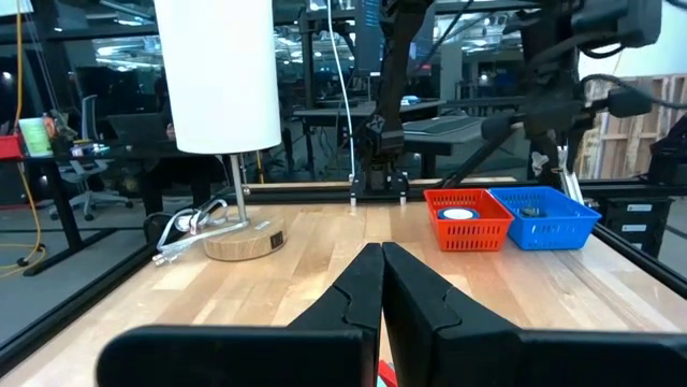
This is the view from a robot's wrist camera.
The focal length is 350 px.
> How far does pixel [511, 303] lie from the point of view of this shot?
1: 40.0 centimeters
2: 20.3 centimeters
1
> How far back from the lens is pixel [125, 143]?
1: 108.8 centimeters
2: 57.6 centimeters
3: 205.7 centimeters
3
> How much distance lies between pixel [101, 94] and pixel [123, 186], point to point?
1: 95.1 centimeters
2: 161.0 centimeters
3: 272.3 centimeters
1
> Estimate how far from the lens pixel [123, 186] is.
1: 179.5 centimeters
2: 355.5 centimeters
2
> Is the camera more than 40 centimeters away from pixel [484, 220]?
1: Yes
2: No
1
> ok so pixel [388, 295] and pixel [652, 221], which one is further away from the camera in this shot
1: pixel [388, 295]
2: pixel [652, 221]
2
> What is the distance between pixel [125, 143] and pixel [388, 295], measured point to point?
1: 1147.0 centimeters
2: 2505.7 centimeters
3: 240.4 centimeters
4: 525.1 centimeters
3
